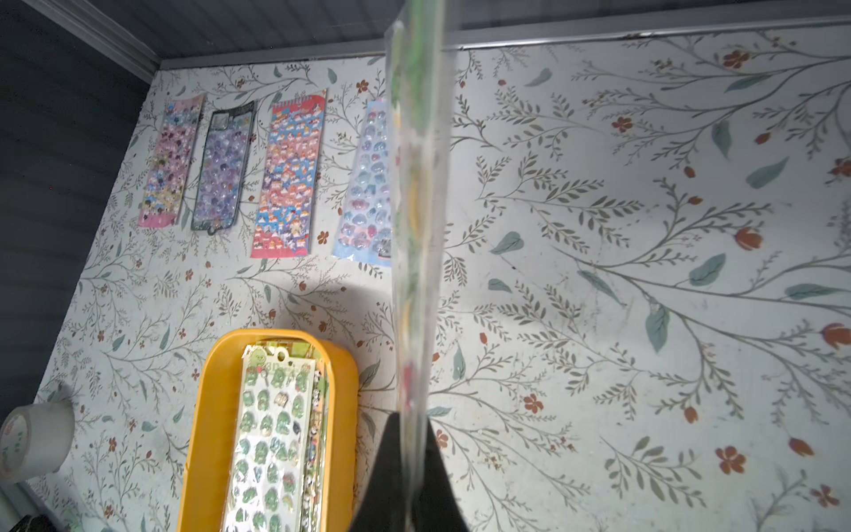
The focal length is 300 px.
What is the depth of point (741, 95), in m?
0.244
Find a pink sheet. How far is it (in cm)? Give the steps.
Pixel: (170, 161)
Edges: (155, 228), (184, 99)
Apparent size = √((184 − 155)² + (228 − 99)²) = 132 px
Physical size ≈ 22.1 cm
Distance from the camera = focal length × physical size ÷ apparent size = 300 × 22.1 ÷ 132 = 50.2 cm
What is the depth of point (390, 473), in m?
0.070
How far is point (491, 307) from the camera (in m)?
0.283
